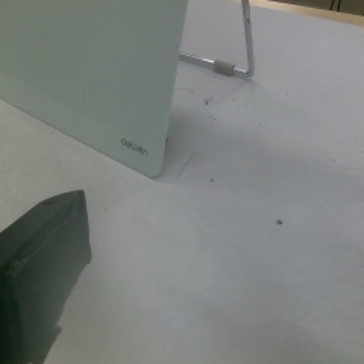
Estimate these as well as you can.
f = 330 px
| straight-line distance the metal stand leg at (249, 46) to point (140, 322) (centimetres) | 21.2 |
| camera depth of the metal stand leg at (249, 46) (centimetres) | 25.2 |
| farther object (point (273, 43) | point (103, 208)) | point (273, 43) |
| estimated 3D distance, point (150, 52) to point (70, 174) (centimetres) | 8.6 |
| farther item, point (140, 322) vs point (150, 52) | point (150, 52) |
| measured depth of point (337, 119) (centimetres) | 23.4 |
| nearer to lens (point (70, 174) / point (293, 79)) | point (70, 174) |
